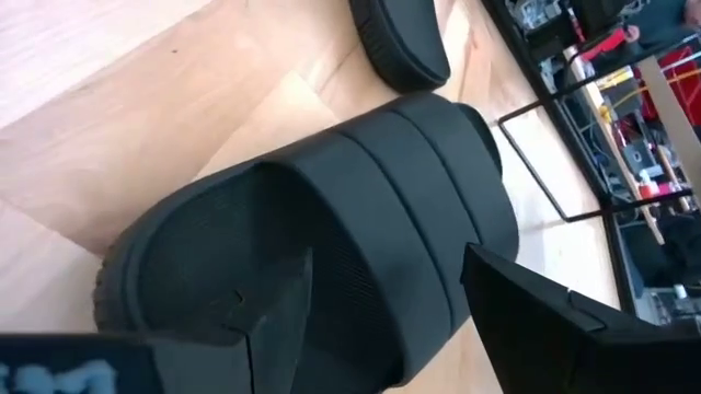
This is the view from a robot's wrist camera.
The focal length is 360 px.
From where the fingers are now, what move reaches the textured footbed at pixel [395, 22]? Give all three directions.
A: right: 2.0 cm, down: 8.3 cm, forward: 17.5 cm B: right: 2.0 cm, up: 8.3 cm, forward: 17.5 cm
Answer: B
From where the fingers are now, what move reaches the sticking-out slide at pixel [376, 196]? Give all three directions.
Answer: Left: 0.2 cm, up: 1.4 cm, forward: 1.7 cm.
